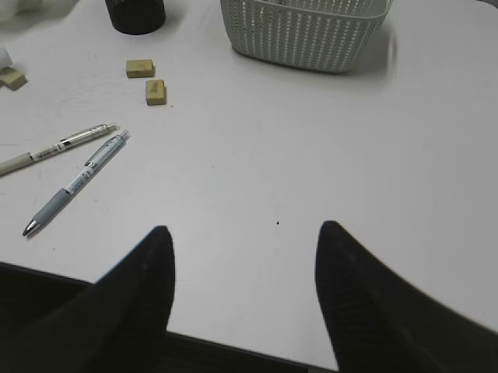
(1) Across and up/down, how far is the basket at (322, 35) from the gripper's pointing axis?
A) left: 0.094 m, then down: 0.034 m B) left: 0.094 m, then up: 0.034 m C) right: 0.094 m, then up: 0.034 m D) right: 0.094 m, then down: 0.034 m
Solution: C)
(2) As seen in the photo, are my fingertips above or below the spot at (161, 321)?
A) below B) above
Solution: B)
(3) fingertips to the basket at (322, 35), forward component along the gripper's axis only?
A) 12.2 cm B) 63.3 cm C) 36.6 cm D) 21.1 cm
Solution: C)
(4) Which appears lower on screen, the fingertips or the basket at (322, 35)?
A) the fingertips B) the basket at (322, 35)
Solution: A)
